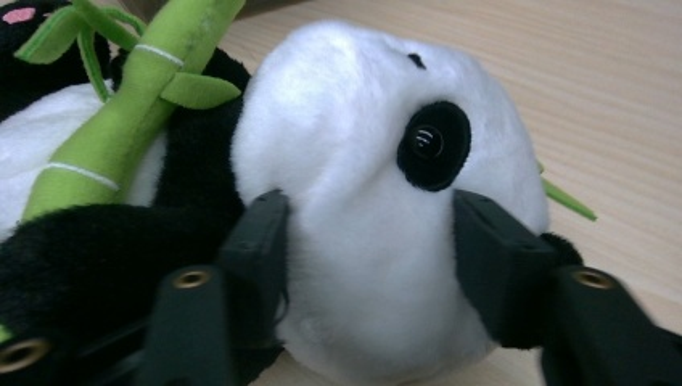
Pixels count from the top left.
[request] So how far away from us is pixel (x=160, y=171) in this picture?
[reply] 11.3 centimeters
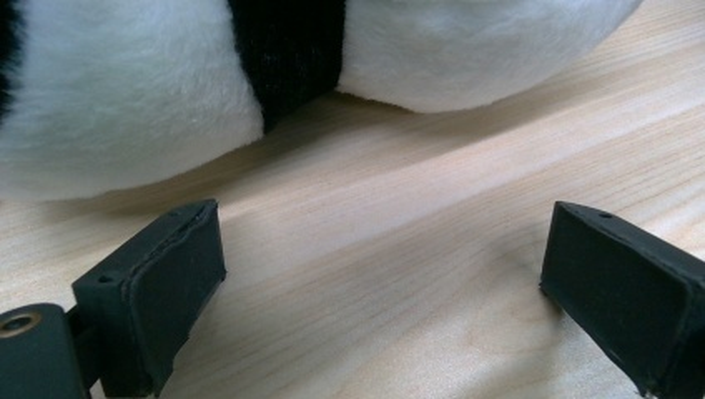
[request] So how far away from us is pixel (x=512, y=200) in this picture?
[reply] 11.5 centimeters
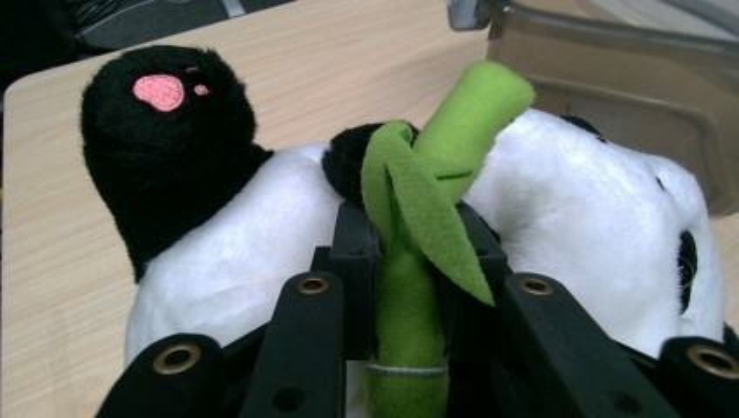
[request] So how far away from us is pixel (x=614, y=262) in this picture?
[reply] 8.5 centimeters
